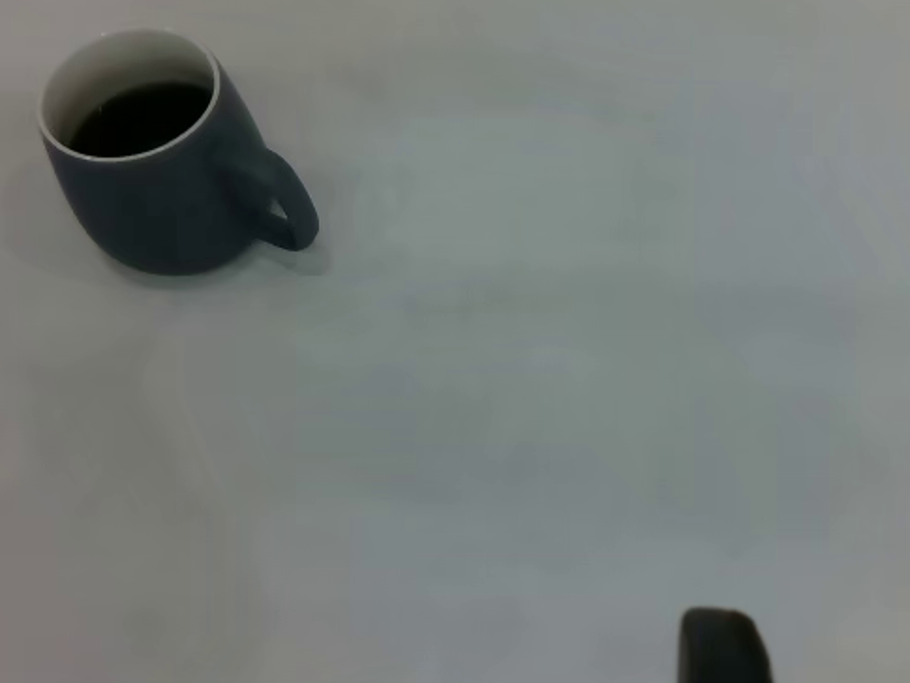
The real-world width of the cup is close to 92 mm.
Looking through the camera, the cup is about 518 mm away.
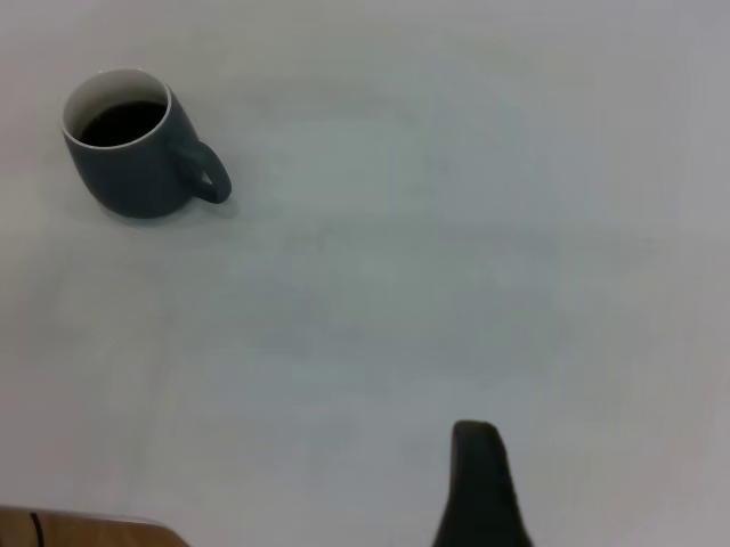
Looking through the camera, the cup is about 512 mm away.
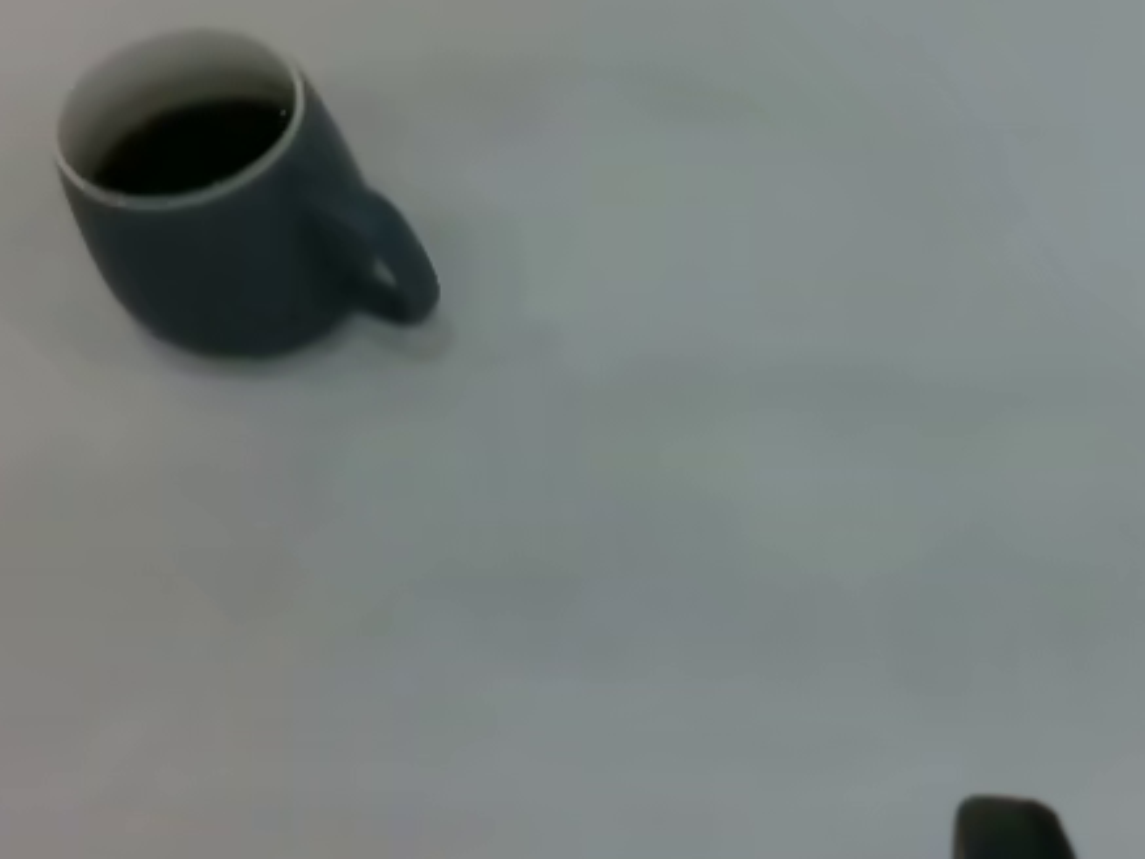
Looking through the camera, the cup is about 511 mm away.
